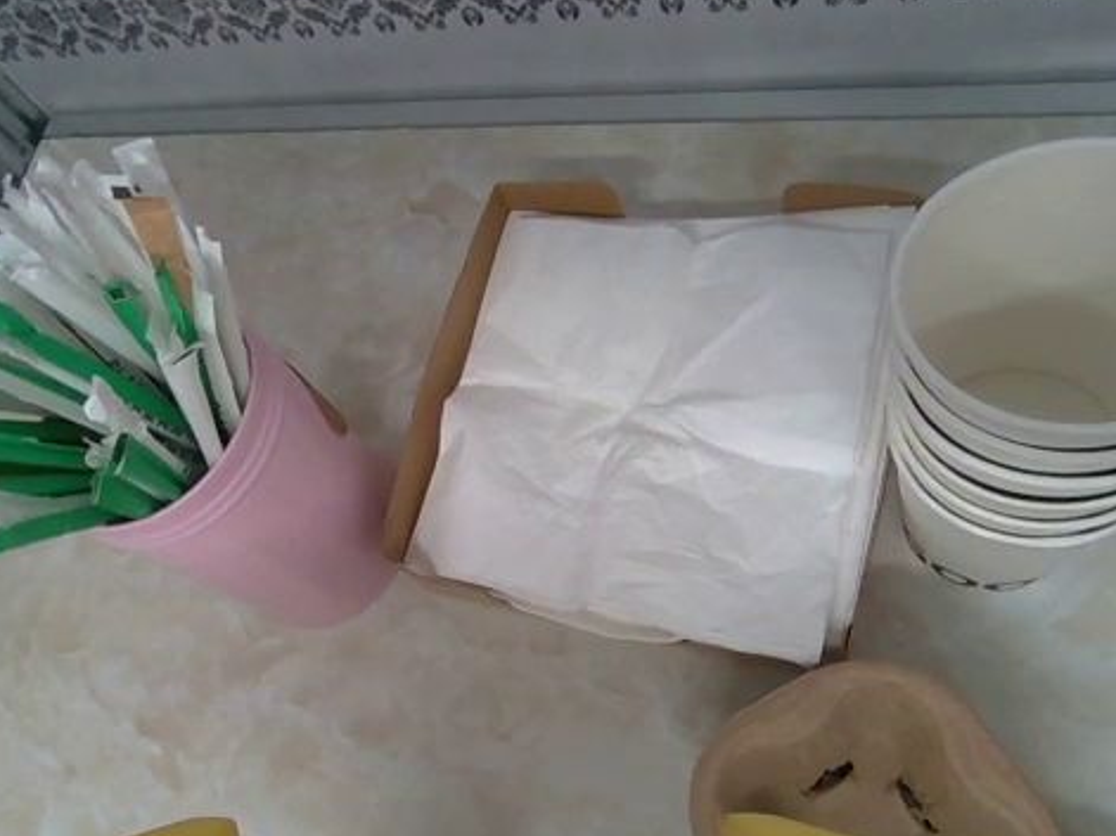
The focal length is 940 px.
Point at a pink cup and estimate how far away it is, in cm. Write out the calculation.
Location: (280, 522)
Endpoints: (221, 586), (345, 425)
Size in the image = √((345 − 221)² + (586 − 425)²) = 203 px
Actual size ≈ 9.2 cm
Distance from the camera = focal length × actual size ÷ size in the image = 940 × 9.2 ÷ 203 = 42.6 cm
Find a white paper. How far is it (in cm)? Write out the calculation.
Location: (659, 406)
Endpoints: (468, 360), (865, 440)
Size in the image = √((865 − 468)² + (440 − 360)²) = 405 px
Actual size ≈ 19.1 cm
Distance from the camera = focal length × actual size ÷ size in the image = 940 × 19.1 ÷ 405 = 44.3 cm
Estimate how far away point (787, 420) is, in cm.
39.4
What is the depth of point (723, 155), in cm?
51.1
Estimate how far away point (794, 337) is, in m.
0.41
